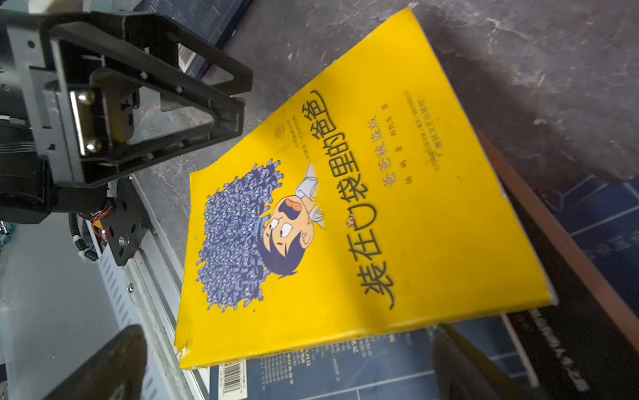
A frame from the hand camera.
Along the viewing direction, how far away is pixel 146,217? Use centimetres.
32.7
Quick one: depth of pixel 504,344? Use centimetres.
11.7
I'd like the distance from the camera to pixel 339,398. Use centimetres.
14.8
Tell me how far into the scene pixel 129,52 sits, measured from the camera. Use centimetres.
11.9
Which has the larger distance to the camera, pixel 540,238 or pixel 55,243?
pixel 55,243
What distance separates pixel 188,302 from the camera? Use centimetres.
21.4
